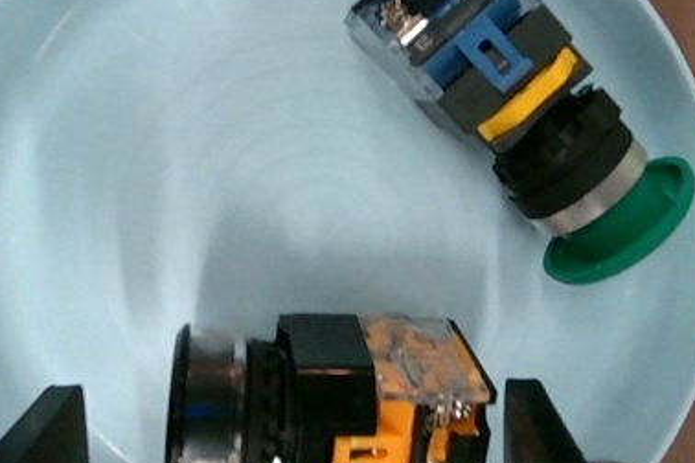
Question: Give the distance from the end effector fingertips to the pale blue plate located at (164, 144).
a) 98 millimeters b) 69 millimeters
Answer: b

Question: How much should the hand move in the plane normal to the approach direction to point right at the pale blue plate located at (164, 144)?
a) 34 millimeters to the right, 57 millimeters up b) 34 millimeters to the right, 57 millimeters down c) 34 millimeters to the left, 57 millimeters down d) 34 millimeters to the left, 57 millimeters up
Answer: d

